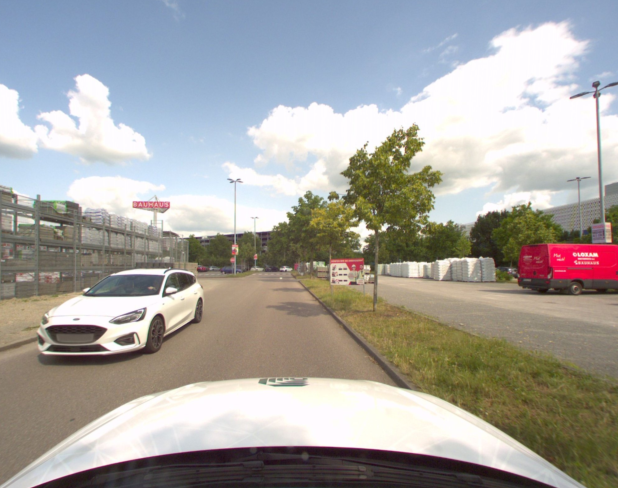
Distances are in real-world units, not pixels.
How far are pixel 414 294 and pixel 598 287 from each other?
370 inches

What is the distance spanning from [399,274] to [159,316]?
38.2 metres

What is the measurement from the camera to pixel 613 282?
16689mm

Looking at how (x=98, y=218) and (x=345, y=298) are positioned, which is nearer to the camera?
(x=345, y=298)

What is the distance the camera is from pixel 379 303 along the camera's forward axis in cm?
1035

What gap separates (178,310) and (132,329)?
56.0 inches

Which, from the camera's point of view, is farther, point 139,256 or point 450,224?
point 450,224

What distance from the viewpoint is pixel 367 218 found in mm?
7418

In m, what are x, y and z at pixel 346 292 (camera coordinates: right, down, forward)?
(1.63, 2.17, 13.43)

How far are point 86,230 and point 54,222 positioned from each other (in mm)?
1514

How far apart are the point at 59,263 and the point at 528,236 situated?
31.0 metres

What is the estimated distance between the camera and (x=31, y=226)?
40.5 ft

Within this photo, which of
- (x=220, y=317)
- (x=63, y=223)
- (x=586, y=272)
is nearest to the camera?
(x=220, y=317)

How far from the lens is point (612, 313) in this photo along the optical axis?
1012cm

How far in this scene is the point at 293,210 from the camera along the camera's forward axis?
26831 mm

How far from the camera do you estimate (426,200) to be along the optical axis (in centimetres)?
861

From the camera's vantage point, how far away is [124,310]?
4.73m

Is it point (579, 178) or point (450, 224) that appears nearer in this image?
point (579, 178)

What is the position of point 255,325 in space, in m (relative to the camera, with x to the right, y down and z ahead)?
(-1.38, 2.05, 7.40)

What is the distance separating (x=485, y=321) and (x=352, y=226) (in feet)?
29.8

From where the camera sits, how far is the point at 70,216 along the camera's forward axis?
14308 millimetres

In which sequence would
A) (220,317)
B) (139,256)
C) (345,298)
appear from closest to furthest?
(220,317) → (345,298) → (139,256)

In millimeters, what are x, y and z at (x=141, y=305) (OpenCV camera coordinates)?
(-2984, 1084, 5020)
